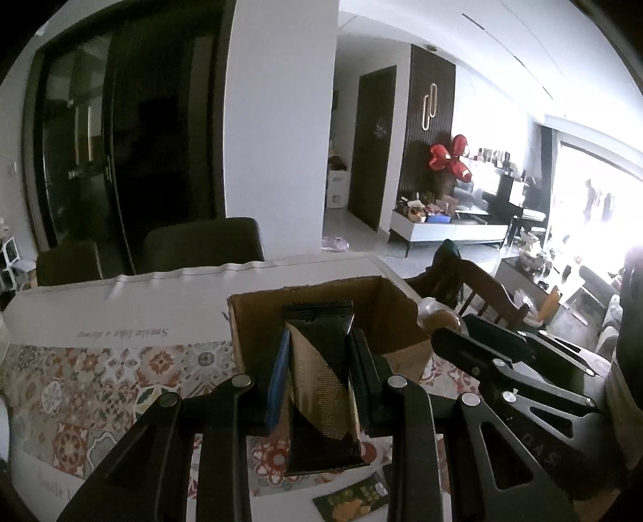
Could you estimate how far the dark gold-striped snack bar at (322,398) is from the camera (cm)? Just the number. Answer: 10.4
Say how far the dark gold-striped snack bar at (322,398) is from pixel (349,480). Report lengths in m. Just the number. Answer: 0.246
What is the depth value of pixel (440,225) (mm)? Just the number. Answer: 2345
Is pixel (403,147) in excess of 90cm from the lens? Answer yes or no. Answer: Yes
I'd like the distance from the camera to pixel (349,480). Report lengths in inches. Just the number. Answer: 9.1
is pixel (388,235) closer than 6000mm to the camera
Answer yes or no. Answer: Yes
